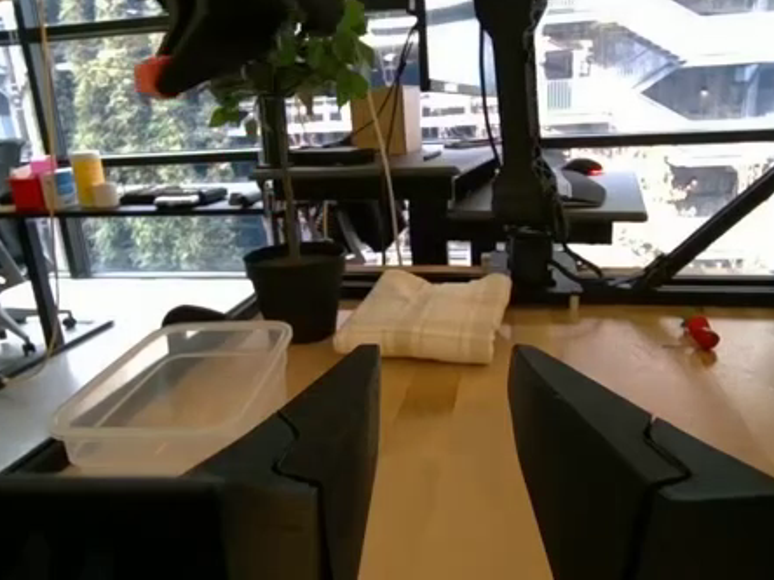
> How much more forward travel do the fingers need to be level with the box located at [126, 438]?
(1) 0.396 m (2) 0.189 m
(2)
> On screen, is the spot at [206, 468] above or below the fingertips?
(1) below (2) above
(1)
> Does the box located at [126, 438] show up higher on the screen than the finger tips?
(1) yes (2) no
(2)
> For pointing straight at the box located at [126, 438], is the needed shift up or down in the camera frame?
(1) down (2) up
(1)
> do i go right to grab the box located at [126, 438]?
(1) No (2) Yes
(1)
